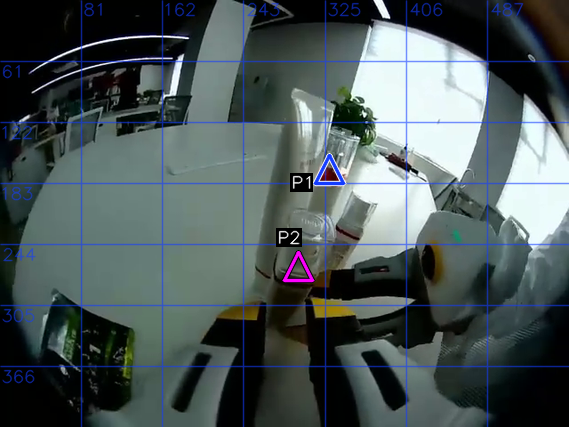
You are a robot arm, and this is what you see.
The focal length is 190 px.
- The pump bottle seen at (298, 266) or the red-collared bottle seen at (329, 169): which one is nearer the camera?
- the pump bottle
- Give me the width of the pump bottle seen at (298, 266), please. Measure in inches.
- 1.2 in
